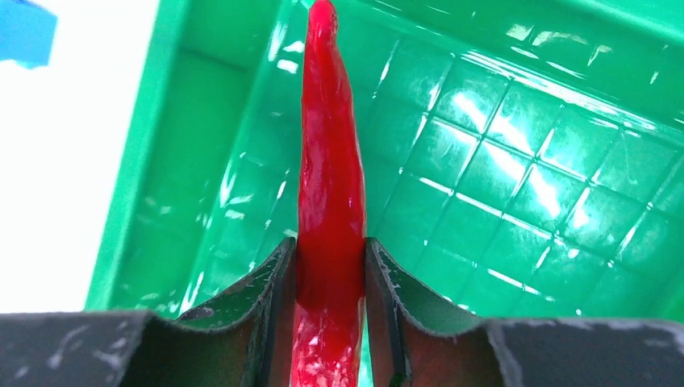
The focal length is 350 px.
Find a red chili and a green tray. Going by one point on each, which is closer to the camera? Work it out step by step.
Red chili: at (331, 241), depth ≈ 12.3 cm
Green tray: at (519, 94), depth ≈ 15.4 cm
Comparison: 12.3 < 15.4
Closer to the camera: red chili
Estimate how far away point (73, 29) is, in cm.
19.0
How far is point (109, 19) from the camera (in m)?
0.18
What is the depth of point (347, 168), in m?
0.12
